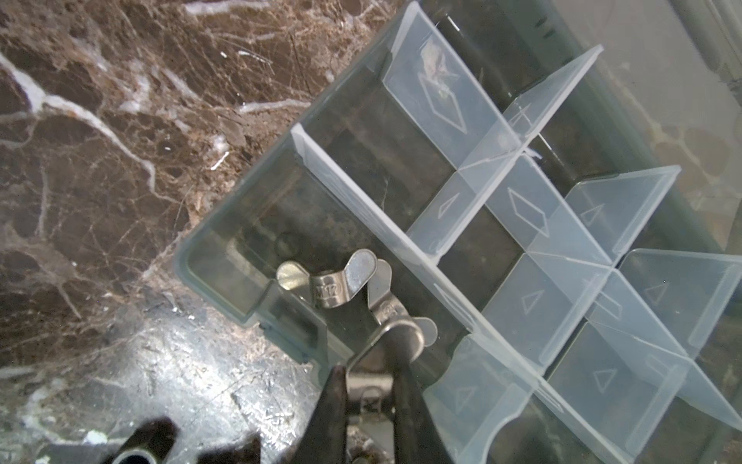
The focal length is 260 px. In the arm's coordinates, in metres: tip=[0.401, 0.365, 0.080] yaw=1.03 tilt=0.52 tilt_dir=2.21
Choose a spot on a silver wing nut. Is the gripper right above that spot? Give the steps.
Silver wing nut: at (400, 337)
Going straight down, the gripper lands at: (371, 379)
Error right in the image ≈ 0.008 m
Error up in the image ≈ 0.018 m
Image right, in the arm's axes = (cos(yaw), sin(yaw)) = (cos(1.03), sin(1.03)) = (0.515, 0.857)
Image up, in the arm's axes = (-sin(yaw), cos(yaw)) = (-0.857, 0.515)
Move = error right · image right + error up · image up = 0.008 · (0.515, 0.857) + 0.018 · (-0.857, 0.515) = (-0.011, 0.016) m
New position = tip + move = (0.401, 0.365) + (-0.011, 0.016) = (0.390, 0.381) m
Length of the move = √((-0.011)² + 0.016²) = 0.019 m
Lined up (within 0.02 m)? 0.019 < 0.02, so yes
